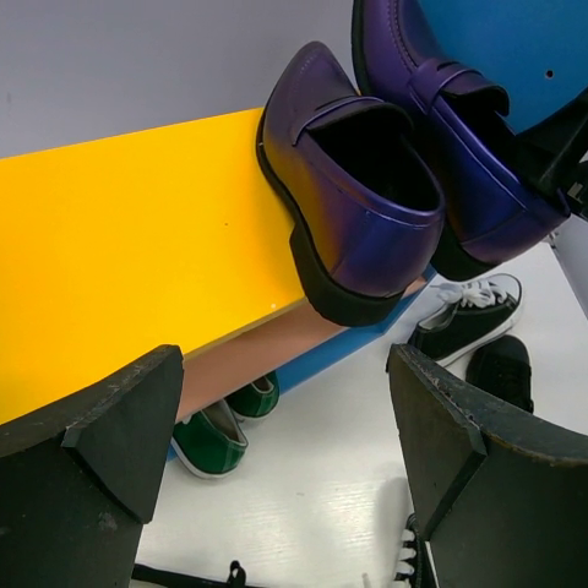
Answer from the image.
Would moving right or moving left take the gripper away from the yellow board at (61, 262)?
right

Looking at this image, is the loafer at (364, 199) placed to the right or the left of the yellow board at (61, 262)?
right

